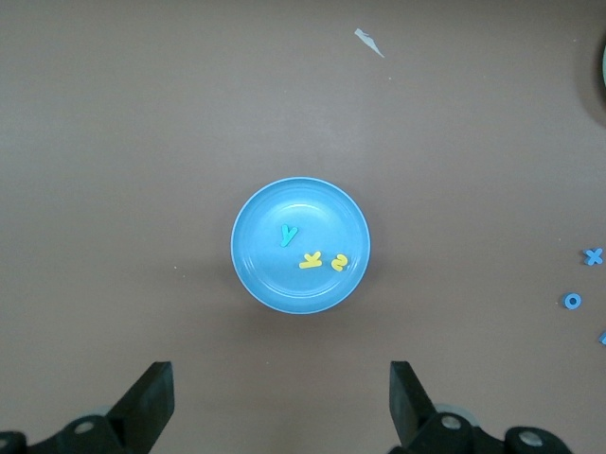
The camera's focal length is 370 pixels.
**Question:** Tell me the gap between the fingertips and the blue plate near (299,234).
a: 0.377 m
b: 0.807 m
c: 0.552 m
**Answer:** a

